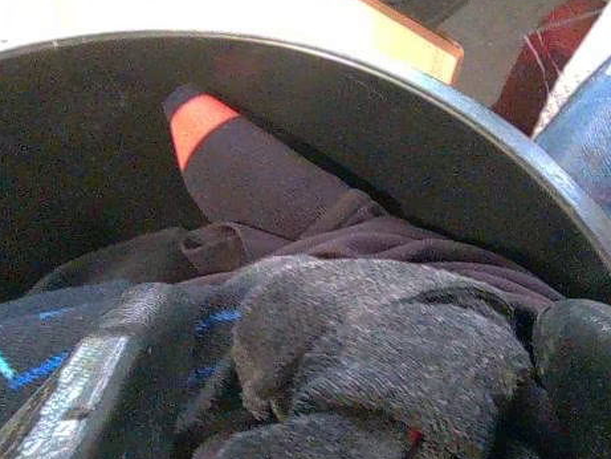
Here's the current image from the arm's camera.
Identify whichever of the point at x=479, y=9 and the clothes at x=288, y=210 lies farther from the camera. the point at x=479, y=9
